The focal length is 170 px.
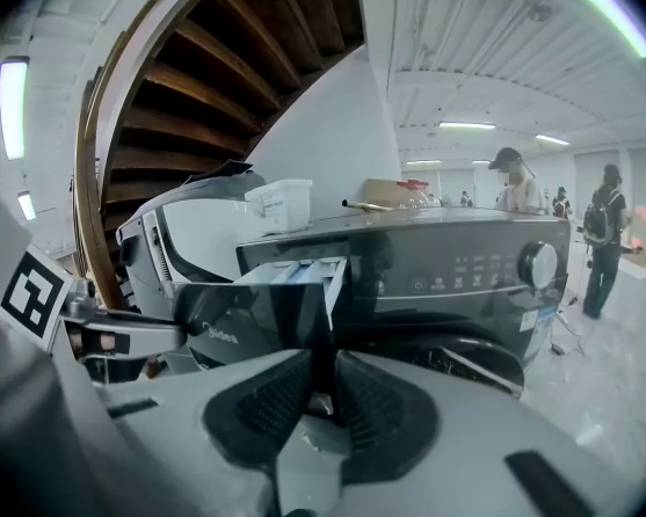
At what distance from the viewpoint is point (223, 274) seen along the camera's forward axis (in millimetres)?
493

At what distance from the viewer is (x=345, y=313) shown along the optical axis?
24.4 cm

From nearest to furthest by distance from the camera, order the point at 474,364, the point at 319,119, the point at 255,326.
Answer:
the point at 255,326
the point at 474,364
the point at 319,119

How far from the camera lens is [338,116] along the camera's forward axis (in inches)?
53.18

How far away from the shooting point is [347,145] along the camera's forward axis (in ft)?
4.71

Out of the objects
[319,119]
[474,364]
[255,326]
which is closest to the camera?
[255,326]

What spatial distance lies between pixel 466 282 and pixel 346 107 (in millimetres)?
1801

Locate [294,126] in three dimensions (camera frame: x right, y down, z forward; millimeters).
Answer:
(-265, -1212, 1403)

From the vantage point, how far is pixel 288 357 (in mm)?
92

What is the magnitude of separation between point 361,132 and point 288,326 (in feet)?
5.84

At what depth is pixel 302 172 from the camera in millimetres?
1536

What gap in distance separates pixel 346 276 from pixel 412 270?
8.6 centimetres

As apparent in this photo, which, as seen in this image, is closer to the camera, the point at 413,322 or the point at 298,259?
the point at 413,322

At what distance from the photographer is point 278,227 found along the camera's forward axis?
344 mm

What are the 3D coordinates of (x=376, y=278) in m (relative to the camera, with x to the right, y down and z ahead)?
(0.069, 0.026, 0.220)

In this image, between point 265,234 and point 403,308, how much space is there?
0.32m

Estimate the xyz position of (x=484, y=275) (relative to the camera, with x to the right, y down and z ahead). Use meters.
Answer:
(0.209, 0.019, 0.180)

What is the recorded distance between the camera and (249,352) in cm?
12.6

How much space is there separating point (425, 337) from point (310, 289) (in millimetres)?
193

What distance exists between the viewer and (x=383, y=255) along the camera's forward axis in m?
0.21

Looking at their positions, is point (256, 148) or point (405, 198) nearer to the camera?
point (405, 198)

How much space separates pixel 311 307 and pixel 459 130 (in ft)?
15.27
